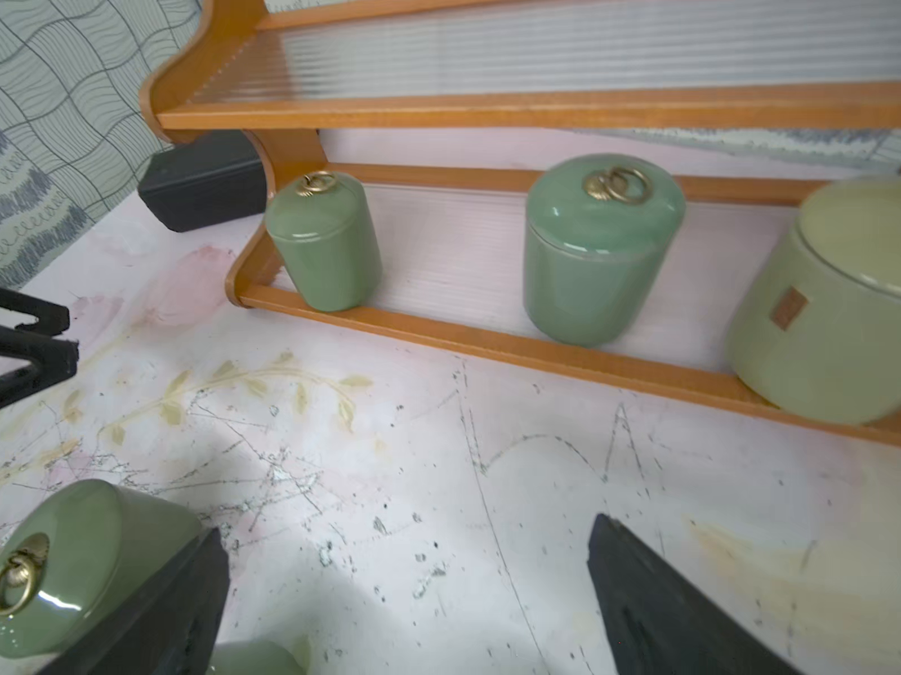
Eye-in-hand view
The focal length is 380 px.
To aim the TCP right at the small brown tag, is that up or down in the image? Return JSON.
Answer:
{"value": "up"}
Along the tool's pointing axis, how far past the tip is the sage green canister located at (840, 329) in centimeters? Return JSON.
Answer:
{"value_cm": 8.6}
Should you shift left or right to be lined up with the small brown tag? Return JSON.
Answer:
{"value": "right"}
I'm aiming for the sage green canister located at (840, 329): left or right from here? Return JSON.
Answer:
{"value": "right"}
Teleop check — nudging the hand 30 cm forward, would it still be short of the small brown tag? Return JSON.
Answer:
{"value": false}
In the wrist-mounted camera's picture, how far above or below the tool's aim does the sage green canister located at (840, 329) appear in centimeters? Return JSON. Positive means down.
Answer:
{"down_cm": -1.4}
